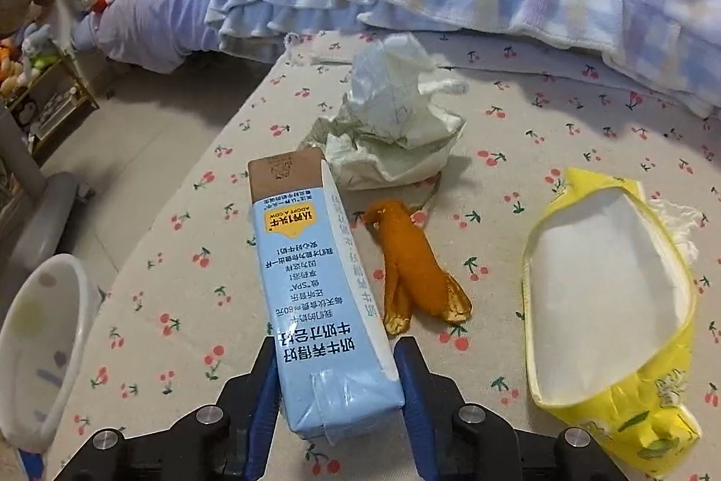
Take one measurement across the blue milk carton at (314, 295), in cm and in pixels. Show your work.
True size: about 3.3 cm
Edge pixels: (267, 308), (367, 281)
Apparent size = sqrt((367 - 267)^2 + (308 - 281)^2) = 104 px
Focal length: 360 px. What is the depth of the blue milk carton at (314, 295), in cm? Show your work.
Distance = focal length * true size / apparent size = 360 * 3.3 / 104 = 11.4 cm
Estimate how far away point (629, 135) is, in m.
0.181
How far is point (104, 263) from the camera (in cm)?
69.3
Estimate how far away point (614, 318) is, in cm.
9.5
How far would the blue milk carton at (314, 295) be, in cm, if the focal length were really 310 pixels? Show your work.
Distance = focal length * true size / apparent size = 310 * 3.3 / 104 = 9.8 cm
